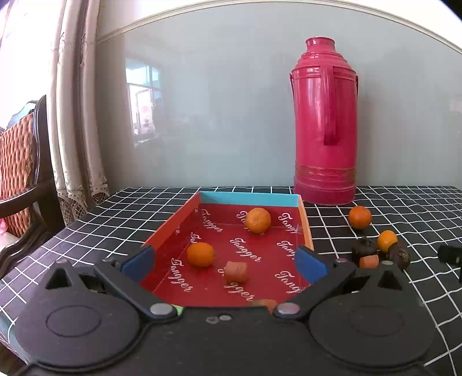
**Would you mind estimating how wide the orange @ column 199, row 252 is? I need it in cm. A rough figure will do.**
3 cm or so.

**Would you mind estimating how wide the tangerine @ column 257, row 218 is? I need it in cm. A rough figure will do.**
4 cm or so.

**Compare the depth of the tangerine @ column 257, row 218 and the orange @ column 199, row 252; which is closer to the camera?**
Looks like the orange.

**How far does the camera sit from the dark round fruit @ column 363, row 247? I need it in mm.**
Depth: 235 mm.

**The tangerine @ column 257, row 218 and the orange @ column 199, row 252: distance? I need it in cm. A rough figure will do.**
Estimated: 11 cm.

